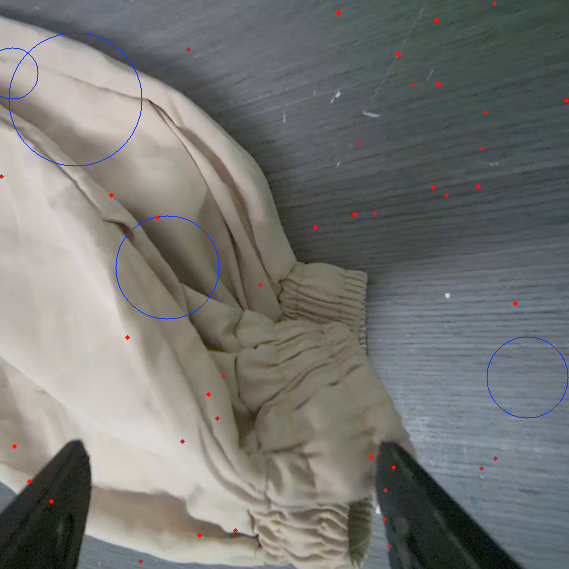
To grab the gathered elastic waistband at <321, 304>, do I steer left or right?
right
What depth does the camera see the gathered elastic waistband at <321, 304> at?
16.9 cm
